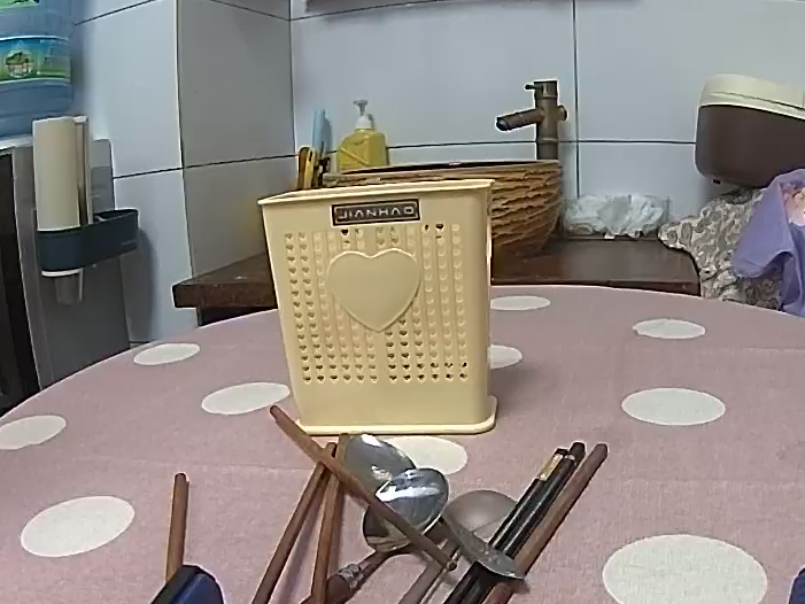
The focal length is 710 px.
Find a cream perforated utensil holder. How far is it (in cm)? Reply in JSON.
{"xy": [379, 271], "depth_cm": 41.6}
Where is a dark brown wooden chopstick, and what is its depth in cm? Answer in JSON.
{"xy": [316, 485], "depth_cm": 36.6}
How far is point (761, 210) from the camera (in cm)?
87.3
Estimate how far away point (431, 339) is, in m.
0.433
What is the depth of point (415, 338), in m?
0.433
